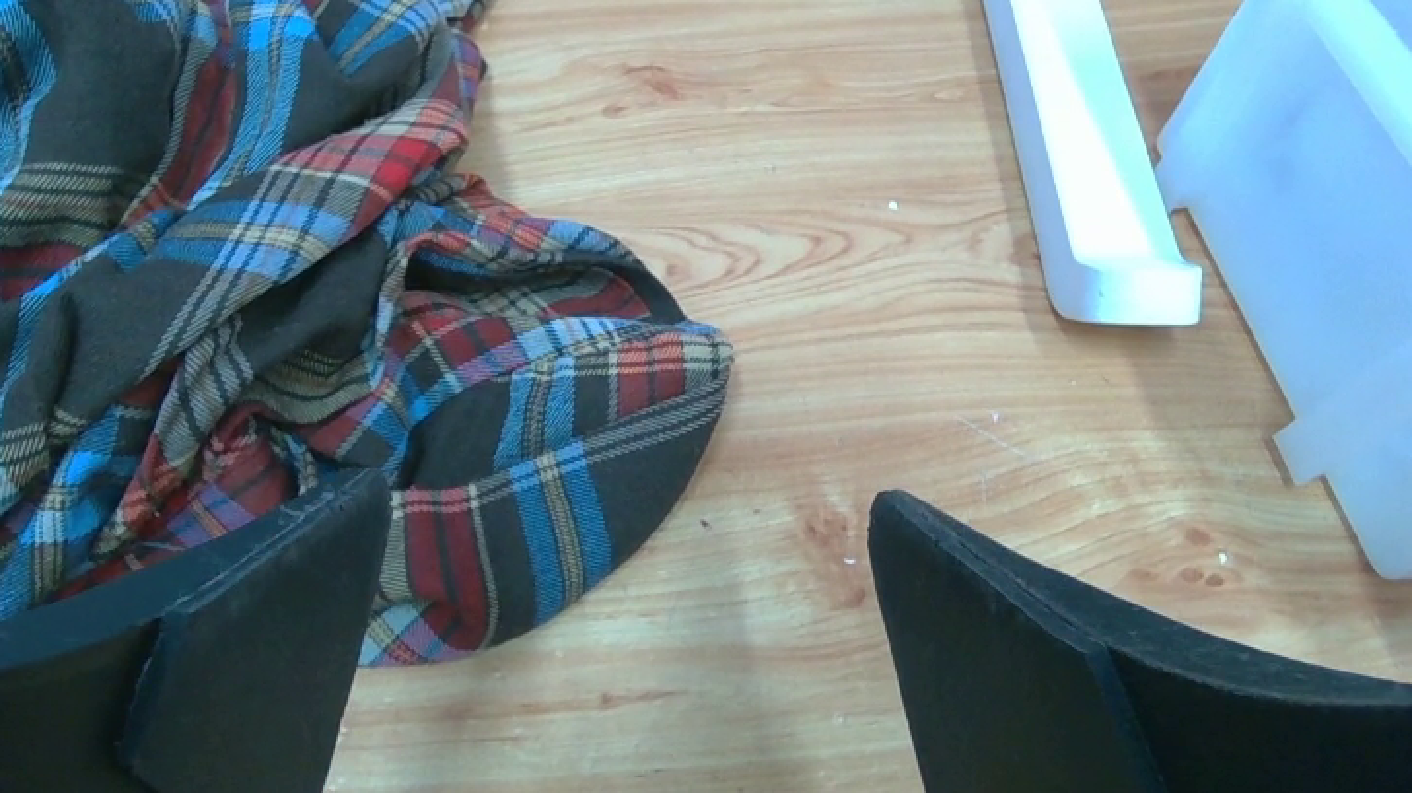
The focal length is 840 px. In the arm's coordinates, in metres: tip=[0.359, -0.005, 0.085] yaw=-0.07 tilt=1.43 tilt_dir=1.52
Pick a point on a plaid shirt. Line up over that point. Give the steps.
Plaid shirt: pixel (174, 292)
Where the gripper would land: (658, 622)
Gap right in the picture ≈ -0.100 m
Gap up in the picture ≈ 0.048 m
Picture right, in the arm's axes = (cos(yaw), sin(yaw)) = (cos(-0.07), sin(-0.07)) = (0.998, -0.070)
Picture up, in the arm's axes = (-sin(yaw), cos(yaw)) = (0.070, 0.998)
Move = gap right × picture right + gap up × picture up = -0.100 × (0.998, -0.070) + 0.048 × (0.070, 0.998) = (-0.096, 0.055) m
New position = tip + move = (0.359, -0.005) + (-0.096, 0.055) = (0.263, 0.050) m
Distance to move = √((-0.096)² + 0.055²) = 0.111 m
Lined up before moving (within 0.02 m)? 0.111 ≥ 0.02, so no
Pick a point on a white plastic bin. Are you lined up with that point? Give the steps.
White plastic bin: pixel (1302, 135)
Where the gripper would land: (658, 622)
Gap right in the picture ≈ 0.162 m
Gap up in the picture ≈ 0.104 m
Picture right, in the arm's axes = (cos(yaw), sin(yaw)) = (cos(-0.07), sin(-0.07)) = (0.998, -0.070)
Picture up, in the arm's axes = (-sin(yaw), cos(yaw)) = (0.070, 0.998)
Move = gap right × picture right + gap up × picture up = 0.162 × (0.998, -0.070) + 0.104 × (0.070, 0.998) = (0.169, 0.092) m
New position = tip + move = (0.359, -0.005) + (0.169, 0.092) = (0.528, 0.087) m
Distance to move = √(0.169² + 0.092²) = 0.192 m
Lined up (within 0.02 m)? 0.192 ≥ 0.02, so no
